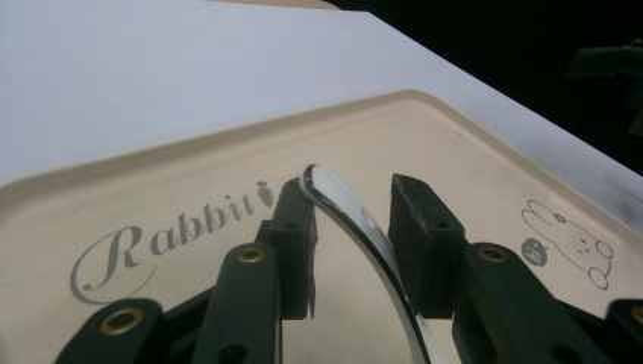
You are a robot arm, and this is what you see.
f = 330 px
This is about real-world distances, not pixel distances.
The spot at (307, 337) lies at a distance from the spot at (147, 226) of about 3.5in.
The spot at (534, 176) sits 12.3in from the camera.
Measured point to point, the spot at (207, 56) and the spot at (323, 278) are 8.9in apart.
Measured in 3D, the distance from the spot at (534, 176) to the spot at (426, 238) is 11.7in.
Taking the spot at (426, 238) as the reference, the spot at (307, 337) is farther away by 2.5in.
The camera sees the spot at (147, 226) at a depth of 6.0in.
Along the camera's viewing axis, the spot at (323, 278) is 6.4in out.
